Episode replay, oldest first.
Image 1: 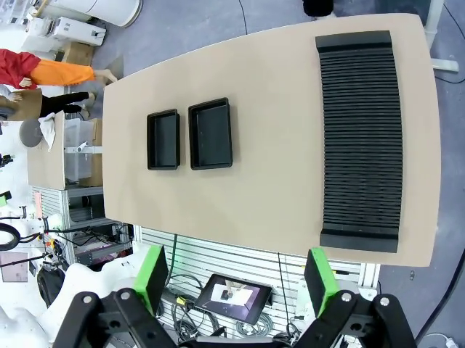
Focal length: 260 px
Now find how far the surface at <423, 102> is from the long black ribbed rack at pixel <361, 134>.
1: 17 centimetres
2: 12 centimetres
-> 1
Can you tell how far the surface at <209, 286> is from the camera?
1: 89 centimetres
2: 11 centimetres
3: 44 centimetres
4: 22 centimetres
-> 1
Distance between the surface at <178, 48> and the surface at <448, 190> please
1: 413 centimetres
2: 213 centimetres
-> 2
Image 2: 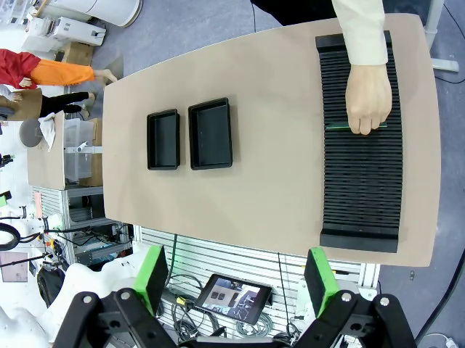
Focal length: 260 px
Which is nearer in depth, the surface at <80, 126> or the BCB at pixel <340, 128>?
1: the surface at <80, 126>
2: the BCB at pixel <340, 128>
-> 2
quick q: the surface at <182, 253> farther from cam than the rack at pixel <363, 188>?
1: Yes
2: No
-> 1
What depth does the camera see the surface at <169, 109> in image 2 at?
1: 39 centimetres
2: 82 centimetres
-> 2
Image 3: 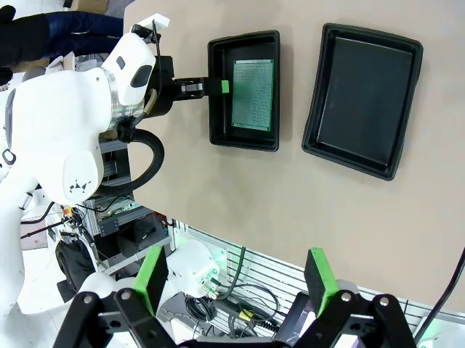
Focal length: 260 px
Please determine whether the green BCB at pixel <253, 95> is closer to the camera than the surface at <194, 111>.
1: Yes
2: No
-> 1
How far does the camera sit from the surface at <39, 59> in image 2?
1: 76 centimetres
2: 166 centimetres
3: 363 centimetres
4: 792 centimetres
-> 2
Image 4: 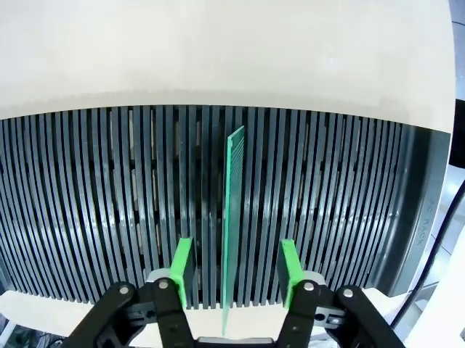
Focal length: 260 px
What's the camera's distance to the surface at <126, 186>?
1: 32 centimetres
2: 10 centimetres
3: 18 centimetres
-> 3
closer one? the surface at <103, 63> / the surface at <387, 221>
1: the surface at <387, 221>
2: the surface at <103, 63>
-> 2
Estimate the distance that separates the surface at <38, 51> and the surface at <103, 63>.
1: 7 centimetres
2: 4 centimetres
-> 1
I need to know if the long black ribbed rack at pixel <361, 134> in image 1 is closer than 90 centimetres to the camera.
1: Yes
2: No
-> 1
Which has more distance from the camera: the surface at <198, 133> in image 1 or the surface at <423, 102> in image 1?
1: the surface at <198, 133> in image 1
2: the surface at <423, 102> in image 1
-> 1
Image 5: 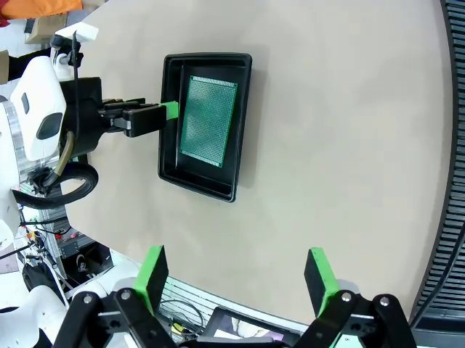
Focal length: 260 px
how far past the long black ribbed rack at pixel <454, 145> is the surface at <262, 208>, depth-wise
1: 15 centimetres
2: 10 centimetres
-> 1
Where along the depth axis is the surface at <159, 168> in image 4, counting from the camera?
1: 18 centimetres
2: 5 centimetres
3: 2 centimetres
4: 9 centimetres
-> 1
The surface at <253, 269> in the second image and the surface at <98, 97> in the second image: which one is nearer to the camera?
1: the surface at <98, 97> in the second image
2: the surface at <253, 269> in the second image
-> 2
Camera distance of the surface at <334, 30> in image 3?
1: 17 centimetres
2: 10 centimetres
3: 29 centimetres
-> 3
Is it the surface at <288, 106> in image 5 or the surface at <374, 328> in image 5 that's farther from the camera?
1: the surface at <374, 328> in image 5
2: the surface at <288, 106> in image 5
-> 2
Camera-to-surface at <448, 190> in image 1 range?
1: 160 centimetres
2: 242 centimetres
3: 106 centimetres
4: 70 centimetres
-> 3
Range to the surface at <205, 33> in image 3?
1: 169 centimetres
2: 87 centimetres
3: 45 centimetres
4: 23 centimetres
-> 3
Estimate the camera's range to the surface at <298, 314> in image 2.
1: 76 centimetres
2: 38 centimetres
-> 1
